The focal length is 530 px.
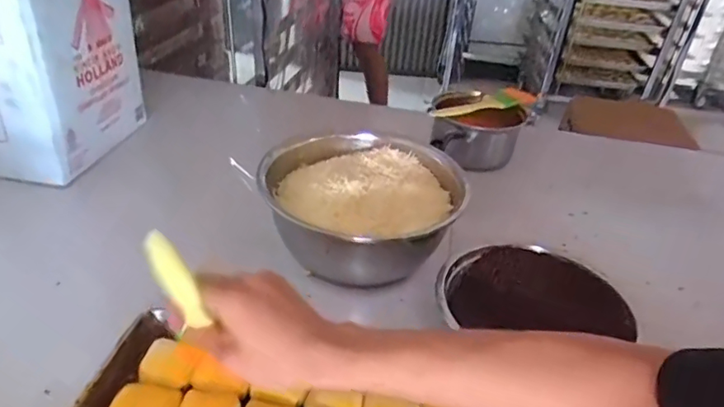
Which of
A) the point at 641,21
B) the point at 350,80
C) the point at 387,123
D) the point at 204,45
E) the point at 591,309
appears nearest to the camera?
the point at 591,309

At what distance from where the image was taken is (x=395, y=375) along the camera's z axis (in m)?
0.380

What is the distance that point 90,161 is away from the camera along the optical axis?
0.794 meters

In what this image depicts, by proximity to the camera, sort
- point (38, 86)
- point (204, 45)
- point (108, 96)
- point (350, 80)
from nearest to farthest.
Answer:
point (38, 86) → point (108, 96) → point (204, 45) → point (350, 80)

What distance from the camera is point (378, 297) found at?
61.0 cm

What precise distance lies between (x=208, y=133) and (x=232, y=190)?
14.9 centimetres

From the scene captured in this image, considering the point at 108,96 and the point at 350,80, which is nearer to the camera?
the point at 108,96

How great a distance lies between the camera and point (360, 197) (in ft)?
2.053

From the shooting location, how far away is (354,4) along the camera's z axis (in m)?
1.713

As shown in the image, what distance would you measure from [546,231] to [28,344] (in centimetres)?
78.9

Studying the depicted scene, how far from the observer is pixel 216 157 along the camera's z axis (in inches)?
47.88

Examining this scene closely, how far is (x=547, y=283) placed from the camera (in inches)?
24.83

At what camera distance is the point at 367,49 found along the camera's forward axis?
181.9cm

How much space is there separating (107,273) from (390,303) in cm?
48.9

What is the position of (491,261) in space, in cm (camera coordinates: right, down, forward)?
(15.8, 7.1, 64.7)

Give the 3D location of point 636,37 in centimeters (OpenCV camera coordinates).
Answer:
(120.7, -73.1, 232.8)

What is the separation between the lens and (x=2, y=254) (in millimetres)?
752

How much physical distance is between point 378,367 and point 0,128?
62.3cm

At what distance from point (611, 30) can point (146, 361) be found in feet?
8.010

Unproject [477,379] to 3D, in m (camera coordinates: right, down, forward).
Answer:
(0.080, 0.123, 0.369)

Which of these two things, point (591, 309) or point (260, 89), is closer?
point (591, 309)

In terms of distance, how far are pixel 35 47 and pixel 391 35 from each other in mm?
2142

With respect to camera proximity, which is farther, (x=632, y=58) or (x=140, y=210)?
(x=632, y=58)
